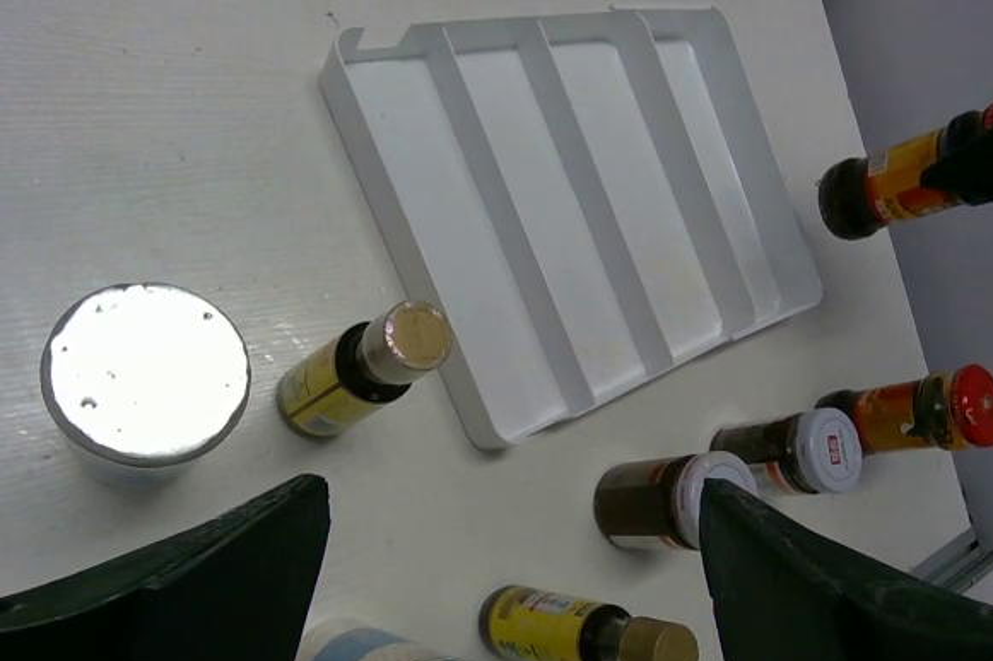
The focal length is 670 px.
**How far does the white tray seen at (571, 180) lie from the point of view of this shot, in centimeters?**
It's roughly 49.7 centimeters from the lens.

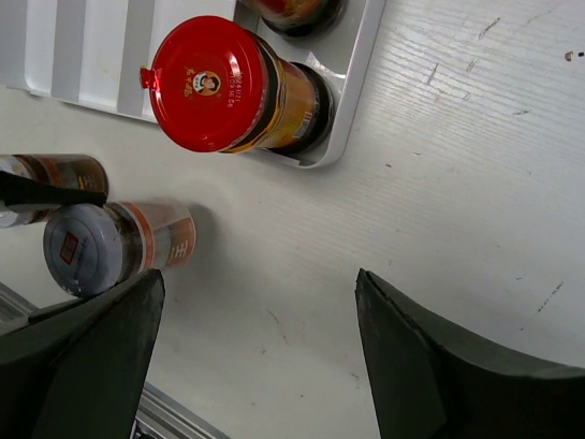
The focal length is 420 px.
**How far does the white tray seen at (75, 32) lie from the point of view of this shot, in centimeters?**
It's roughly 39.6 centimeters from the lens.

